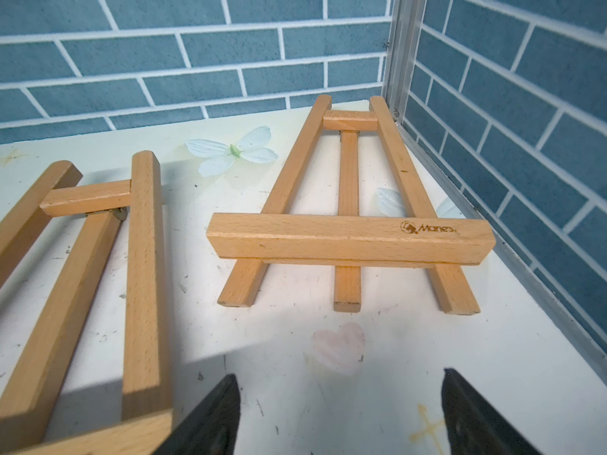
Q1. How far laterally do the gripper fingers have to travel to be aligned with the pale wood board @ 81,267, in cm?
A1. Roughly 19.1 centimeters left for the pale wood board @ 81,267.

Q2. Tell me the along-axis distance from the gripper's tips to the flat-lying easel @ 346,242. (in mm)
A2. 92 millimeters ahead.

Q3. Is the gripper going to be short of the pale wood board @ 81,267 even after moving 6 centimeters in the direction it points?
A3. Yes

